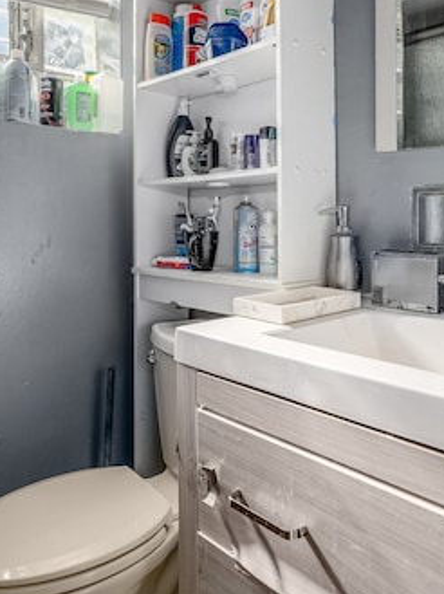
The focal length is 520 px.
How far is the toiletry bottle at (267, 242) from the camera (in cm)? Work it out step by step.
Opposite edges: (268, 209), (268, 275)
Physical span ≈ 16.5 cm
Apparent span = 275 - 209 = 66 px
Distance from the camera = focal length × physical span / apparent span = 520 × 16.5 / 66 = 130.0 cm
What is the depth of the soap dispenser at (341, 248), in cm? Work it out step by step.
Opposite edges: (346, 205), (343, 289)
Physical span ≈ 18.8 cm
Apparent span = √((346 - 343)² + (289 - 205)²) = 84 px
Distance from the camera = focal length × physical span / apparent span = 520 × 18.8 / 84 = 116.4 cm
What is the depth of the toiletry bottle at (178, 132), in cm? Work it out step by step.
Opposite edges: (187, 98), (169, 177)
Physical span ≈ 24.3 cm
Apparent span = √((187 - 169)² + (177 - 98)²) = 81 px
Distance from the camera = focal length × physical span / apparent span = 520 × 24.3 / 81 = 156.0 cm
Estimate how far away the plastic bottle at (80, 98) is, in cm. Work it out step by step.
Opposite edges: (86, 72), (86, 131)
Physical span ≈ 17.5 cm
Apparent span = 131 - 72 = 59 px
Distance from the camera = focal length × physical span / apparent span = 520 × 17.5 / 59 = 154.2 cm
